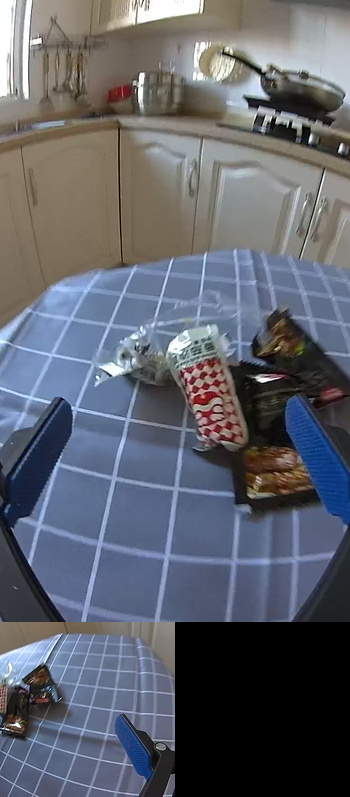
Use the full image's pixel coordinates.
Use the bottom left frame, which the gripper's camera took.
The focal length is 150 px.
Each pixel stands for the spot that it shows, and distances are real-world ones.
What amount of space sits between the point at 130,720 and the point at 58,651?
211 mm

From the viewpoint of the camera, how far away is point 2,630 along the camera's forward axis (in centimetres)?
87.3

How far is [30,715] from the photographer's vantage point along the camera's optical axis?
23.7 centimetres

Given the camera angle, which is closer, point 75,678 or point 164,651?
point 75,678

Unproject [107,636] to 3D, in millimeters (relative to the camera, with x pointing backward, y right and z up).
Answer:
(-308, 51, 160)

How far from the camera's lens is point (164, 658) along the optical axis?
0.79 meters

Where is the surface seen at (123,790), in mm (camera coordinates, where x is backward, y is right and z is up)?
(-167, 50, -106)

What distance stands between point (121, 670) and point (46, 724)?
0.16 meters

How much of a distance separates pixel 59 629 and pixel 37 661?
1.18 meters

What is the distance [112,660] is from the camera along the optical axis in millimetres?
271

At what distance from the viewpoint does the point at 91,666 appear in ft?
0.89

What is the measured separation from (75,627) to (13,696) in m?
1.20

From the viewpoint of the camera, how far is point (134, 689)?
0.768ft

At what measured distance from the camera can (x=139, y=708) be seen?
0.715 feet

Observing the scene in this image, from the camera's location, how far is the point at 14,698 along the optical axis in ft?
0.80

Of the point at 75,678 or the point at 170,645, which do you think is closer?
the point at 75,678

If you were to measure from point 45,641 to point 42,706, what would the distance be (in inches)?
7.53

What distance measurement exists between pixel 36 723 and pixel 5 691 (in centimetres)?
8.4

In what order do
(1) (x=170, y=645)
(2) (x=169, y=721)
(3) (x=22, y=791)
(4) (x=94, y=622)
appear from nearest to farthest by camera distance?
(3) (x=22, y=791) → (2) (x=169, y=721) → (1) (x=170, y=645) → (4) (x=94, y=622)

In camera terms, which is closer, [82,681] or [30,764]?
[30,764]

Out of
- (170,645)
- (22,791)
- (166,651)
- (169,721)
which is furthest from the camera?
(166,651)

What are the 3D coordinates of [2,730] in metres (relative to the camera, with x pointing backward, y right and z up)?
(-0.223, -0.141, -0.042)

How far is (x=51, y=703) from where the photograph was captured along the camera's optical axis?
231 mm
